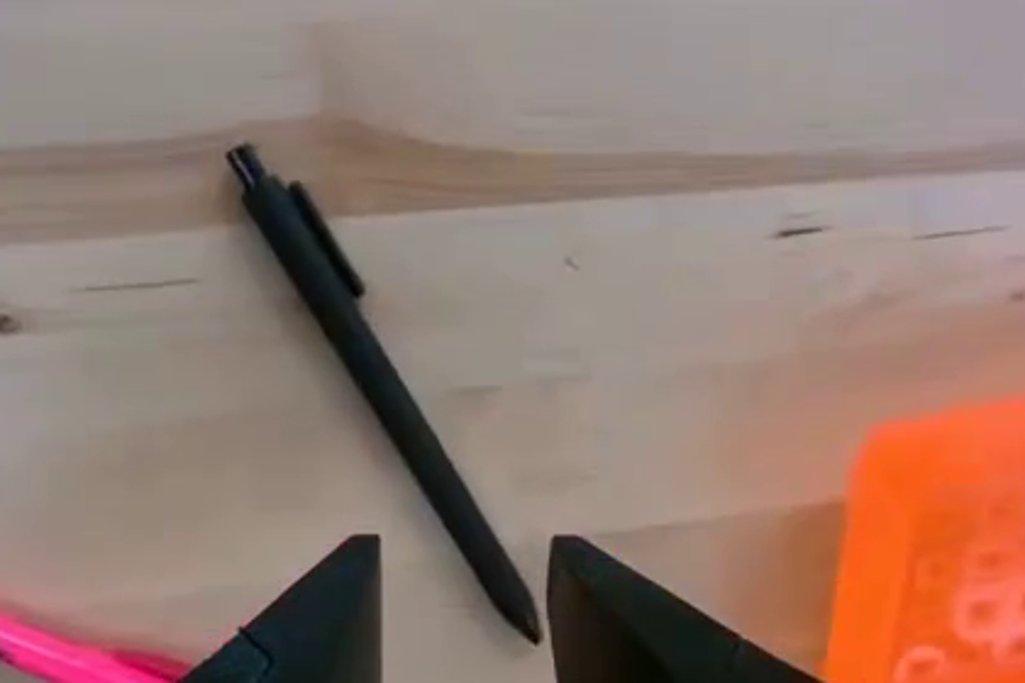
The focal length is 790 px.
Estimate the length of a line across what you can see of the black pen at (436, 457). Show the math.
True span ≈ 14.3 cm
Endpoints: (242, 144), (541, 627)
Span in the image = √((541 - 242)² + (627 - 144)²) = 568 px
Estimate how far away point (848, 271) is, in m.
0.211
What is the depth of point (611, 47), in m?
0.188
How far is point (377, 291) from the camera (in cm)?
19.1
